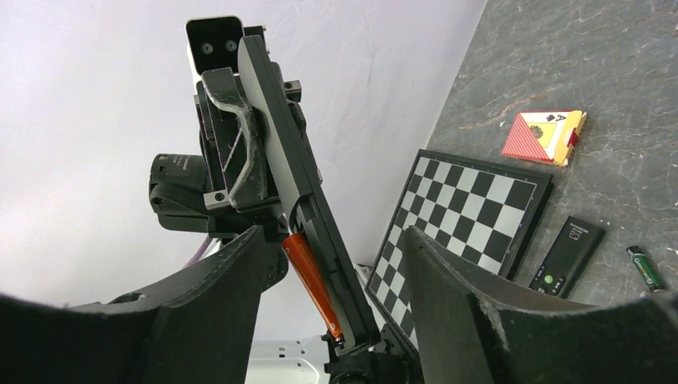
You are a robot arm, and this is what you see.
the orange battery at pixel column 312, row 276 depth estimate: 0.13m
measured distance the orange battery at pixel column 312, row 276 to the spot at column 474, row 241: 0.40m
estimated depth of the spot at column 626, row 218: 0.33m
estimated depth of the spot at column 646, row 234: 0.32m
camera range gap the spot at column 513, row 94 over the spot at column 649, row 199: 0.20m
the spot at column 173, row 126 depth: 0.65m
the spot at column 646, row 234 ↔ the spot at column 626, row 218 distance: 0.02m
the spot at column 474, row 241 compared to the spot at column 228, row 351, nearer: The spot at column 228, row 351
